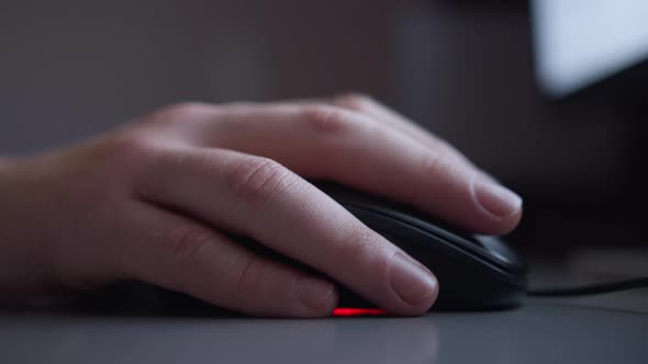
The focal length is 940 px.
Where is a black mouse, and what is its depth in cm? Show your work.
Pixel: (399, 225)
Endpoints: (82, 304), (514, 254)
Apparent span = sqrt((514 - 82)**2 + (304 - 254)**2) = 435 px
Physical span ~ 11.8 cm
Depth = focal length * physical span / apparent span = 940 * 11.8 / 435 = 25.5 cm
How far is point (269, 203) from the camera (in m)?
0.25
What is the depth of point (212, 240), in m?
0.26
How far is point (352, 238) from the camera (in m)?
0.24
